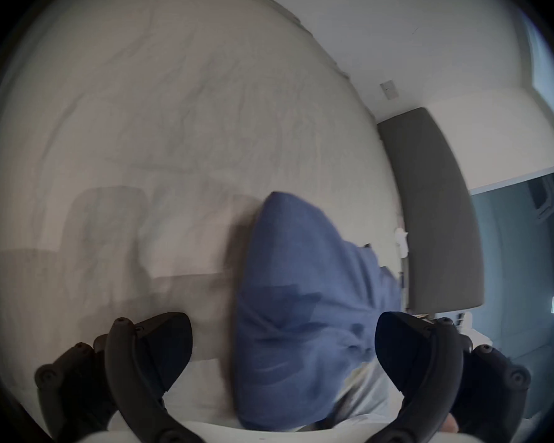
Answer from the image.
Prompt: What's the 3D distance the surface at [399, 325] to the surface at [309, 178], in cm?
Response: 18.3 centimeters

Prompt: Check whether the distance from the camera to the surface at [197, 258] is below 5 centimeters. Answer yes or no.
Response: no

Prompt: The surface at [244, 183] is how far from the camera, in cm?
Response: 13.1 centimeters

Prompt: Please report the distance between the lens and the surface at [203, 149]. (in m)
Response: 0.106 meters

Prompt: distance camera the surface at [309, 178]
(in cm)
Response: 21.1 centimeters

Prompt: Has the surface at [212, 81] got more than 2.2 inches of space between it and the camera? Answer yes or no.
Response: yes

